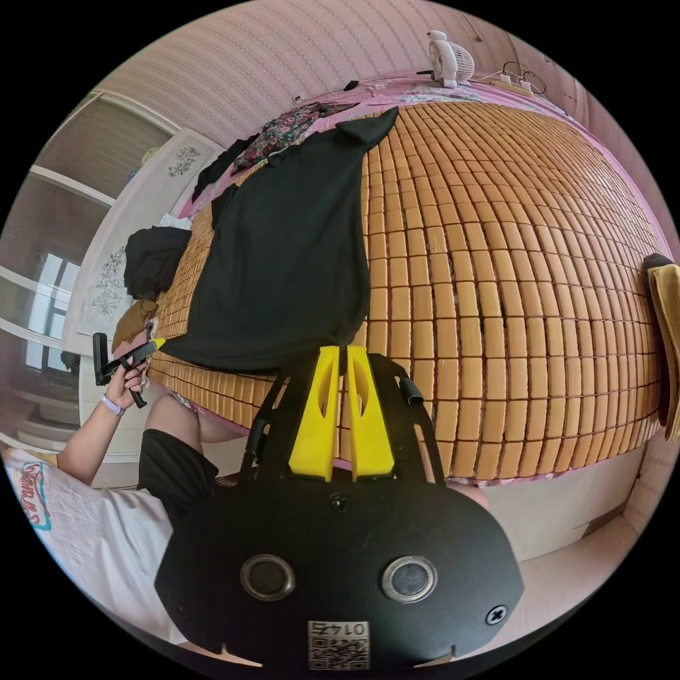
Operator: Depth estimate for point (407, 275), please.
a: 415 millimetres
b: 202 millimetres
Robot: b
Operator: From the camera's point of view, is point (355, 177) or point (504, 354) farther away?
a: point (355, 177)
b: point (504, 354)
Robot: a
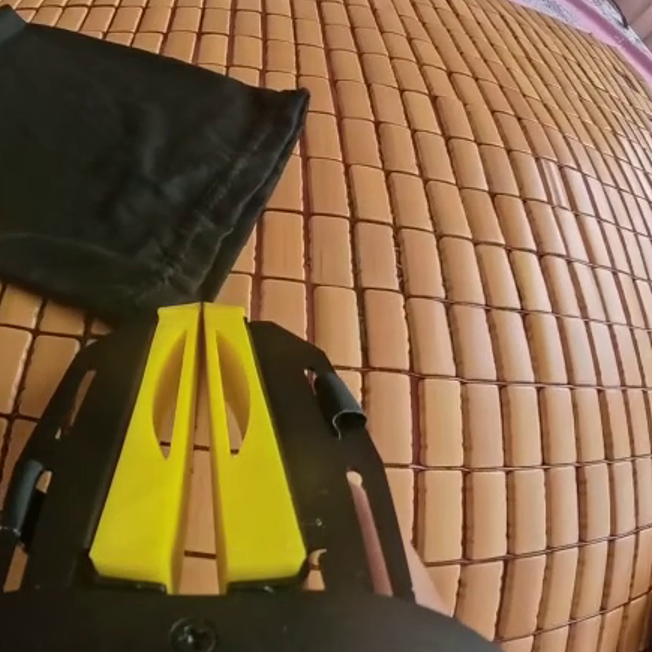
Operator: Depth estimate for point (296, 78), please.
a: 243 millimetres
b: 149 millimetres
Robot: a
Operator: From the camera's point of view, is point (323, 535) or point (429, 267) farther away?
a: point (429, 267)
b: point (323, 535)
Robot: a
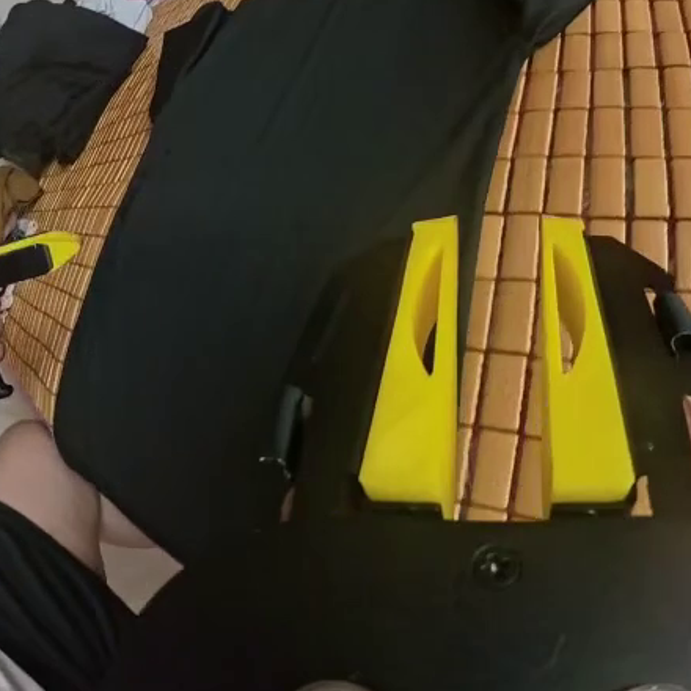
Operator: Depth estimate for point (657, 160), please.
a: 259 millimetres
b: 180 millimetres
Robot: b
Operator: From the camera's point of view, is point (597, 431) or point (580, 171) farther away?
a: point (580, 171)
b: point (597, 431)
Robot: a
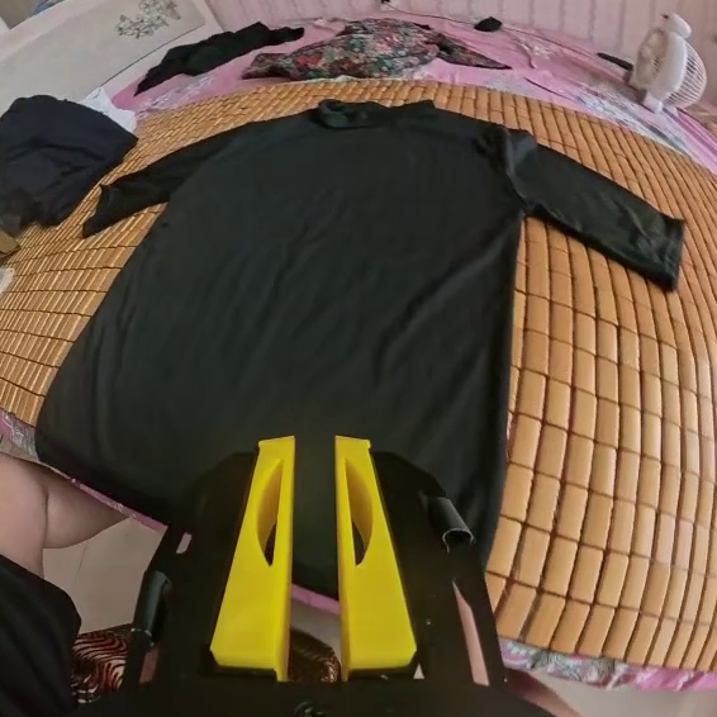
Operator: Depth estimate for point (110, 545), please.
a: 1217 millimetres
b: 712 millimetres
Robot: b
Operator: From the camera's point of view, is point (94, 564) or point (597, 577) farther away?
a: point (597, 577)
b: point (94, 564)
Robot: b
